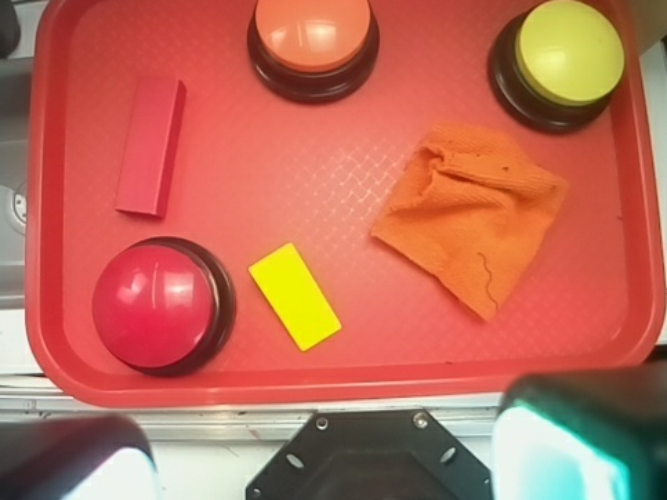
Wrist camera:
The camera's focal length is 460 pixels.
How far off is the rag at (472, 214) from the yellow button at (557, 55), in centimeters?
12.1 cm
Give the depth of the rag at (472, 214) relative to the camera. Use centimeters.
28.5 cm
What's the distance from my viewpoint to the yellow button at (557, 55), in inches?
11.7 in
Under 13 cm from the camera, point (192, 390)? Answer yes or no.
No
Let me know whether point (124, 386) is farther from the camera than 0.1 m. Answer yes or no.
Yes
